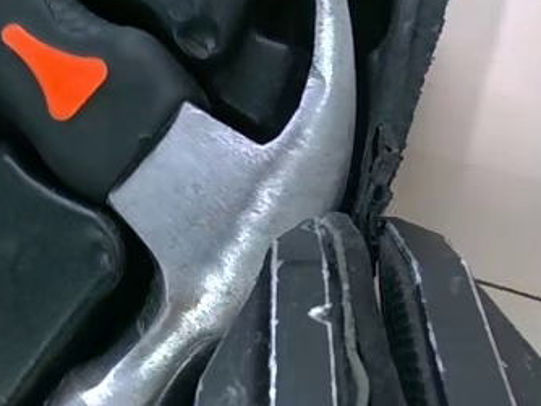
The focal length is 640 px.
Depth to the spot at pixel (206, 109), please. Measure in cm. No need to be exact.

~11 cm

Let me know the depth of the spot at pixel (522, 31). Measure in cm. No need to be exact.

~14 cm

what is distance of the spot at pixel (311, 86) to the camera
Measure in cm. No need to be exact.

~10 cm

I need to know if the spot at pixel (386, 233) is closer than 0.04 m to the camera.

No

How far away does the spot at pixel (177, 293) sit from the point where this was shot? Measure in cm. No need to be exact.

~10 cm

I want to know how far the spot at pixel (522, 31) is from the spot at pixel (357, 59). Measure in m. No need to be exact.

~0.05 m

